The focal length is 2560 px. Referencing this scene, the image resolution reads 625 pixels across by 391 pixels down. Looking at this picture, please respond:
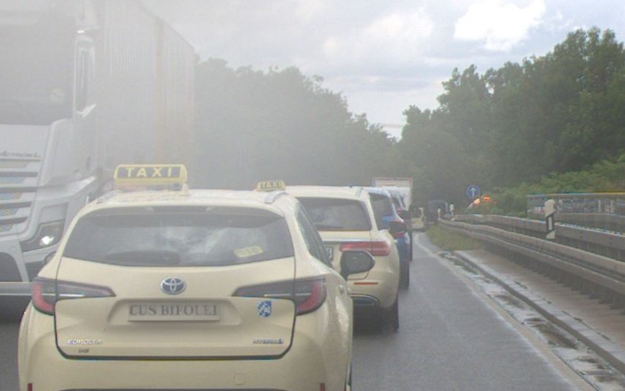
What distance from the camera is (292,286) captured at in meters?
12.9

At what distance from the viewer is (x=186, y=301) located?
12.9m

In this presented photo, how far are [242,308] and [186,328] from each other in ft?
1.02

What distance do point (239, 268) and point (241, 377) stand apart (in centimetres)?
56

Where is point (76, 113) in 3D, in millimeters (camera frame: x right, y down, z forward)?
(-2609, -894, 28327)

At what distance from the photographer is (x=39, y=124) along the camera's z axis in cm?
2830

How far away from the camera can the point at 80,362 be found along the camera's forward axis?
12853 mm

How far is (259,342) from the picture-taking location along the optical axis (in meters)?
12.9

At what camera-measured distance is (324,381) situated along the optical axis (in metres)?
12.9

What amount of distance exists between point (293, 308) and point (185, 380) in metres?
0.66

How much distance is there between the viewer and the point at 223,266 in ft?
42.4

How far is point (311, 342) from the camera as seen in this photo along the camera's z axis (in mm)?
12883

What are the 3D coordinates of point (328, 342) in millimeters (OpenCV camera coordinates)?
(80, 739, 12909)

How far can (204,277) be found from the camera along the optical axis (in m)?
12.9

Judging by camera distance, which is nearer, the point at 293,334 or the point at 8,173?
the point at 293,334

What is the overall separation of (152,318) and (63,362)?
50 centimetres

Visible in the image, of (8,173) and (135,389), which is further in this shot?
(8,173)

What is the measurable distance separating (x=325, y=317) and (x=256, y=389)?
522 mm

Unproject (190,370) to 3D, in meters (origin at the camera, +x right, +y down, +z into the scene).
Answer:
(-0.61, 0.87, 12.83)

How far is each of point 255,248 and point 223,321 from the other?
2.67 ft
